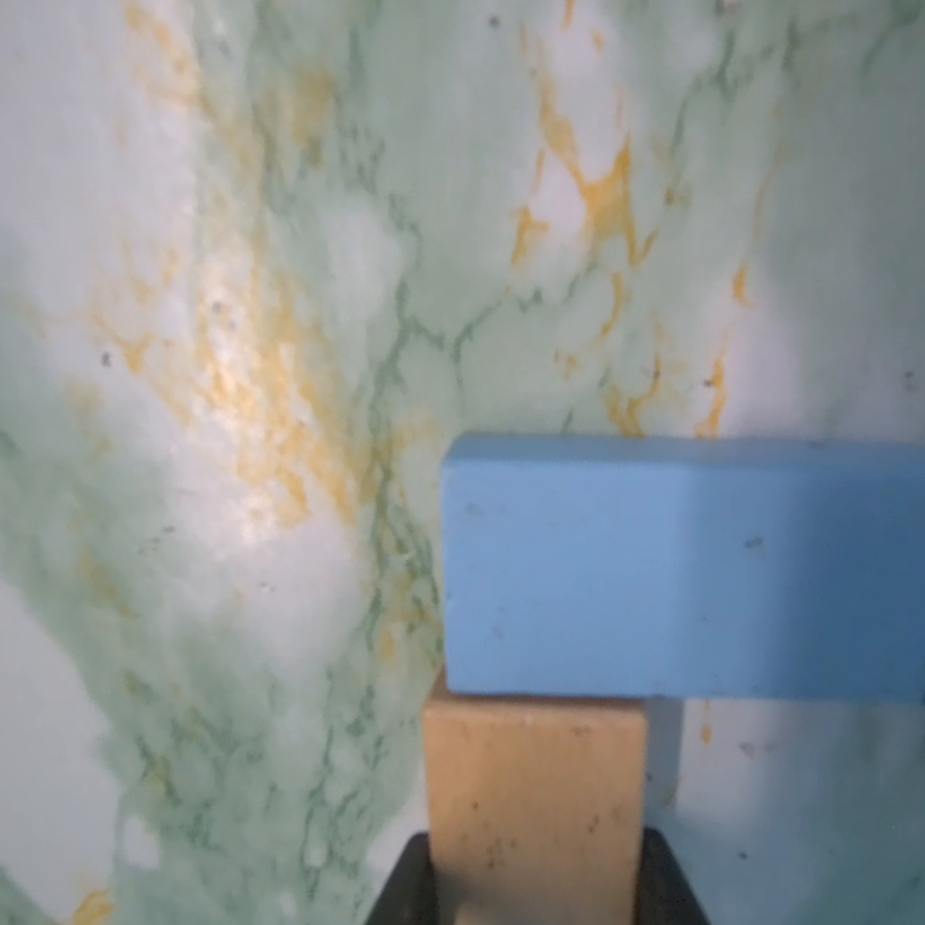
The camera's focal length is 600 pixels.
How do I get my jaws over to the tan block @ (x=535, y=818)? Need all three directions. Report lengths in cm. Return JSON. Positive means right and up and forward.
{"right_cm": 0.3, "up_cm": 1.8, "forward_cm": -0.6}
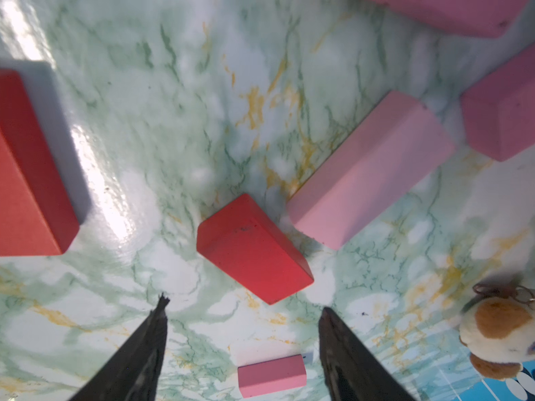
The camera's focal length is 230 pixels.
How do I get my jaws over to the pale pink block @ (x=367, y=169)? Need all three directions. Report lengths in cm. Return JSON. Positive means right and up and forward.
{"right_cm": 4.7, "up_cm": 5.7, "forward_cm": 1.5}
